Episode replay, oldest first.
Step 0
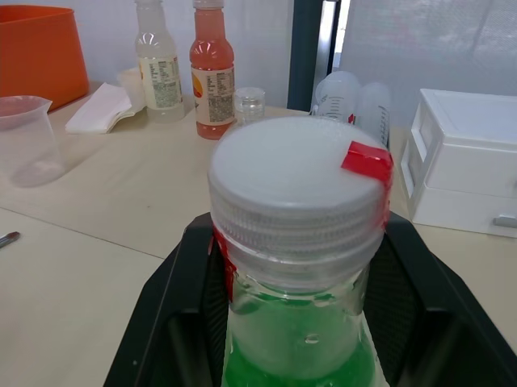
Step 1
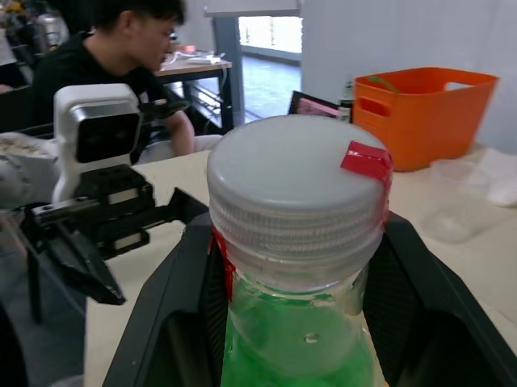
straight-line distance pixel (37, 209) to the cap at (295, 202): 7.6 inches
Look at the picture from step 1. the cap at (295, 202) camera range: 2.2 inches
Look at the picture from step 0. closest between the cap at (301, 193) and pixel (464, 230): The cap at (301, 193)
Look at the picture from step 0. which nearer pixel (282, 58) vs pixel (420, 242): Pixel (420, 242)
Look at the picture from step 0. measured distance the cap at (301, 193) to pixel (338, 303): 1.1 inches
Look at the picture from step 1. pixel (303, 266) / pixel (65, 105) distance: 7.3 inches
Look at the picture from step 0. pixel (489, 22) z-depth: 21.6 inches
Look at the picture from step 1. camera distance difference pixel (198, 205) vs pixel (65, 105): 1.5 inches
